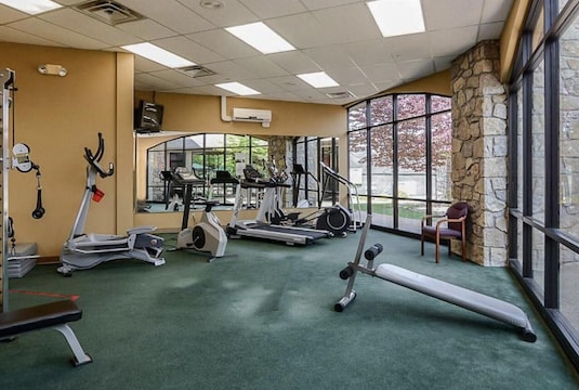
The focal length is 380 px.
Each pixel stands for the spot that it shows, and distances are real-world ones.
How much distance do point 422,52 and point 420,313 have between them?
3.73 meters

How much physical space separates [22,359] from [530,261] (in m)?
4.73

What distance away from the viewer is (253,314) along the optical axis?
3375 mm

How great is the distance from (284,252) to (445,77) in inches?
156

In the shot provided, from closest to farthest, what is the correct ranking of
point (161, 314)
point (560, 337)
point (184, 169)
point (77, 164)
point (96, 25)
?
point (560, 337) < point (161, 314) < point (96, 25) < point (77, 164) < point (184, 169)

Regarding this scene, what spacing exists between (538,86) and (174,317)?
167 inches

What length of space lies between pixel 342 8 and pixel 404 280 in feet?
9.36

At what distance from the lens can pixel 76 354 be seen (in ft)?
8.20

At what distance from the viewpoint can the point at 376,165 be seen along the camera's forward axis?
8278 millimetres

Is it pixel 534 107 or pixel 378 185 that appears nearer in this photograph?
pixel 534 107

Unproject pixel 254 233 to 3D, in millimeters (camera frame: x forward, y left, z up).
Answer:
(6912, 635, -698)

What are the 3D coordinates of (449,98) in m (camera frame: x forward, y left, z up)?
(6.32, -2.71, 1.65)

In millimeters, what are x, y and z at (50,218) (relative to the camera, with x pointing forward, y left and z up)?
(5263, 3349, -322)

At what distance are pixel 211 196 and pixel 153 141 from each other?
1.91 m

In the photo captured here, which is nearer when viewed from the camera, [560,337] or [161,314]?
[560,337]

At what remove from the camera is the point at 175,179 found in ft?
22.1

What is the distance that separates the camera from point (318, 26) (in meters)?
4.45

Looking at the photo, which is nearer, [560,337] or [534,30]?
[560,337]

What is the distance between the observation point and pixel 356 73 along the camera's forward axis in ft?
20.9

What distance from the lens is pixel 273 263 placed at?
5285 mm

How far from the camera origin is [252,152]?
29.1 ft

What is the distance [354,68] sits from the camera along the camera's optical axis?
20.1ft

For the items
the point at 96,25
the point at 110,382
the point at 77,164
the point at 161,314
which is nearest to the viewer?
the point at 110,382
